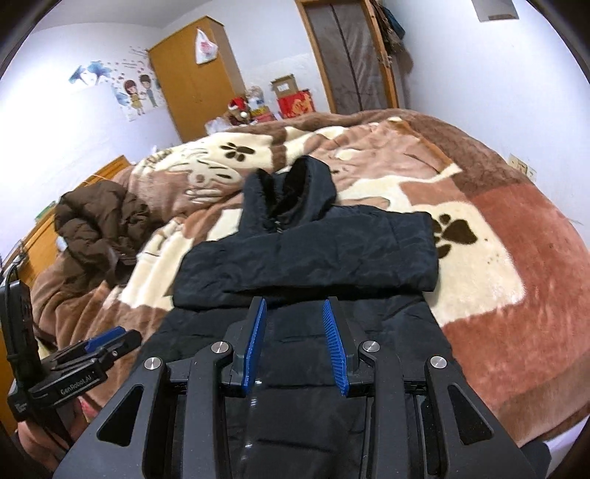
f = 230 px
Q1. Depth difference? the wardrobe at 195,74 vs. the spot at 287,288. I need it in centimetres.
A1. ~136.6 centimeters

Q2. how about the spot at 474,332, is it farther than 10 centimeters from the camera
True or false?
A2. true

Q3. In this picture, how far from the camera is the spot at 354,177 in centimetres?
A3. ~63.2 centimeters

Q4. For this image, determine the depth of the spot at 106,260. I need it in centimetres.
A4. ~58.7 centimeters

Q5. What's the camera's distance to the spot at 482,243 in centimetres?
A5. ~30.3 centimeters

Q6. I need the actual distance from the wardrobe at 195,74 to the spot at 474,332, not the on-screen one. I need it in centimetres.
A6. ~276.8 centimeters

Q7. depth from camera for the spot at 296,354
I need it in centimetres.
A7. ~27.3 centimeters

